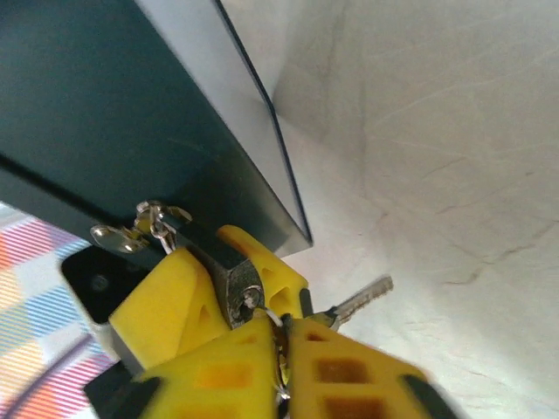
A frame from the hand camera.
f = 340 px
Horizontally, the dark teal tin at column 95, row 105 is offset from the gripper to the left.
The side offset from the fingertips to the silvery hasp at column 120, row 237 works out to 6.0 centimetres to the left.
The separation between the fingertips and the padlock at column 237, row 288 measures 1.9 centimetres.
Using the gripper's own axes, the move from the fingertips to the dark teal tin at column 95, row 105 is 4.9 centimetres to the left, 5.8 centimetres up and 2.5 centimetres forward.
